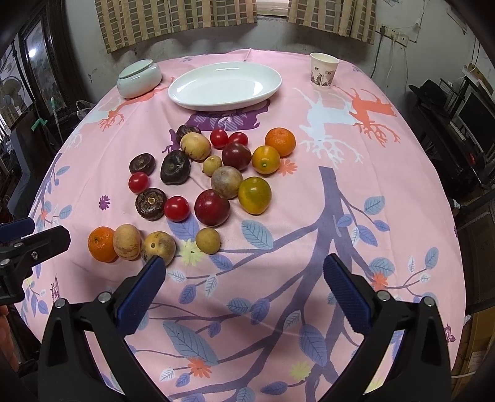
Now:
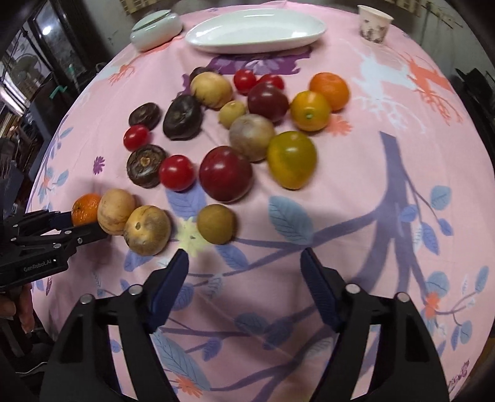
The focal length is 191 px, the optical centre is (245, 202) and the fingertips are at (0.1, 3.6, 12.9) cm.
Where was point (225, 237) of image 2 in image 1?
[215, 249]
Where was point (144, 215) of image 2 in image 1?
[158, 238]
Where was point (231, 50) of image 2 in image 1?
[206, 108]
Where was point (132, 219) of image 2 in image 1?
[147, 241]
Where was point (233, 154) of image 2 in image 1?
[216, 195]
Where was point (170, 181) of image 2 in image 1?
[172, 214]
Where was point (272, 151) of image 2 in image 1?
[241, 191]
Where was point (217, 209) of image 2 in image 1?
[209, 230]
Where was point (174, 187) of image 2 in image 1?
[175, 219]
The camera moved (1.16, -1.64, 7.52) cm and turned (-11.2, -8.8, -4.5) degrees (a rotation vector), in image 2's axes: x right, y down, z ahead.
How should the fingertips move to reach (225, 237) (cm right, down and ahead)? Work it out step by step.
In image 1: (215, 249)
Lens distortion: small
With the camera's turn undone = (215, 249) rotated by (11.2, 8.8, 4.5) degrees = (243, 209)
Disparity in y = 209 - 237 = -28 px
Pixels from centre = 209 - 202 = 7 px
Depth = (focal length * move down - pixels from centre * move ahead) / disparity = (191 * (-1.64) - 7 * 7.52) / (-28) = (-313.24 - 52.64) / (-28) = -365.88 / (-28) = 13.1 cm
Right of the camera = (x - centre x) * depth / focal length = (225 - 245) * 13.1 / 191 = -1.4 cm
Down from the camera = (y - centre y) * depth / focal length = (237 - 202) * 13.1 / 191 = 2.4 cm
Offset = (right, down, depth) - fingertips = (-1.4, 2.4, 13.1) - (0.1, 3.6, 12.9) = (-1.5, -1.2, 0.2) cm
Between the fingers? maybe
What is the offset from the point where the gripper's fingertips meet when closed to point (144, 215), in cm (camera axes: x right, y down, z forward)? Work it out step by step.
In image 1: (158, 238)
Lens distortion: significant, but it mostly cancels in the depth
With the camera's turn undone = (158, 238) rotated by (11.2, 8.8, 4.5) degrees = (191, 194)
Disparity in x = 191 - 144 = 47 px
Pixels from centre = 191 - 245 = -54 px
Depth = (focal length * move right - pixels from centre * move ahead) / disparity = (191 * 1.16 - (-54) * 7.52) / 47 = (221.56 - (-406.08)) / 47 = 627.64 / 47 = 13.4 cm
Right of the camera: about -7.8 cm
Down from the camera: about 1.1 cm
Offset = (right, down, depth) - fingertips = (-7.8, 1.1, 13.4) - (0.1, 3.6, 12.9) = (-7.9, -2.5, 0.5) cm
Between the fingers? no
